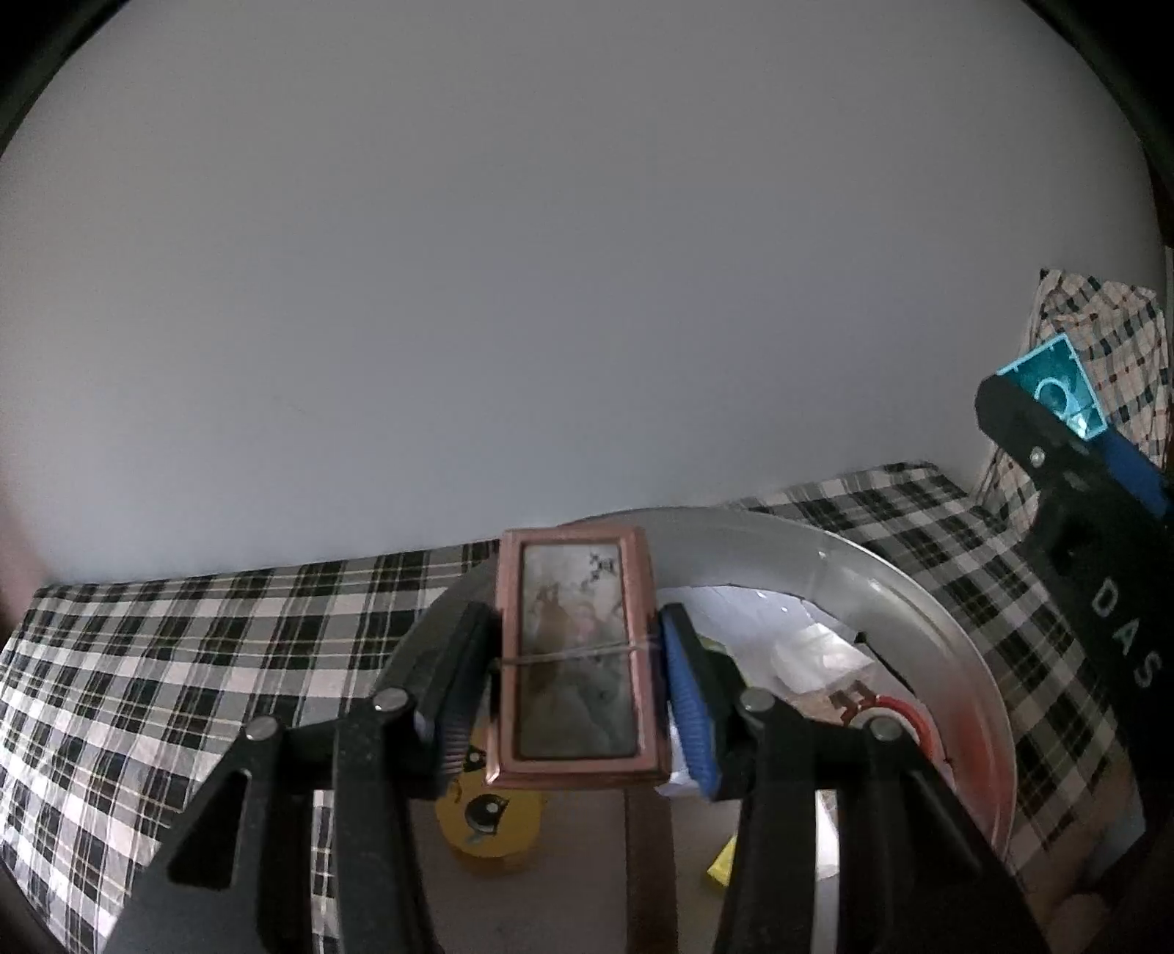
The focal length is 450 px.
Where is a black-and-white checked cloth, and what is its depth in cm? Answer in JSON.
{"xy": [254, 634], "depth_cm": 24.5}
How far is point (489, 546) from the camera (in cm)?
33.0
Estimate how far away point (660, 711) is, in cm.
9.3
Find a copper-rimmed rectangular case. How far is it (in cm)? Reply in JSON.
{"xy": [580, 717], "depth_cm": 9.1}
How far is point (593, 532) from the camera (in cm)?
12.4
